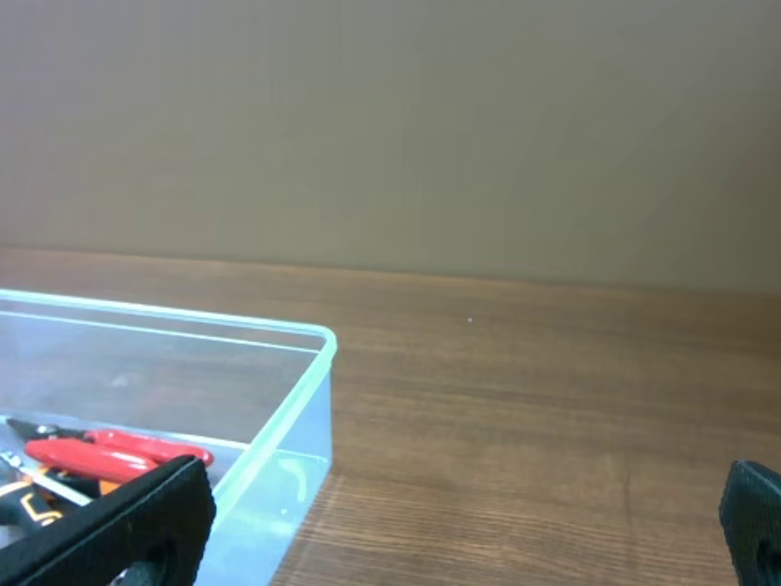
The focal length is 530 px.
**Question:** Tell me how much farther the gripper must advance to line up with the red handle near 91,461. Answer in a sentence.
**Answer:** Projected onto the approach axis, the distance from the fingertips to the red handle near 91,461 comes to 165 mm.

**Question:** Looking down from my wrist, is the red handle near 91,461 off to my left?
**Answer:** Yes

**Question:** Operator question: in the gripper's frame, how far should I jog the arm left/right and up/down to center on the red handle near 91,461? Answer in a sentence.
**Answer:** The in-plane displacement from the gripper axis to the red handle near 91,461 amounts to 223 mm left and 148 mm down.

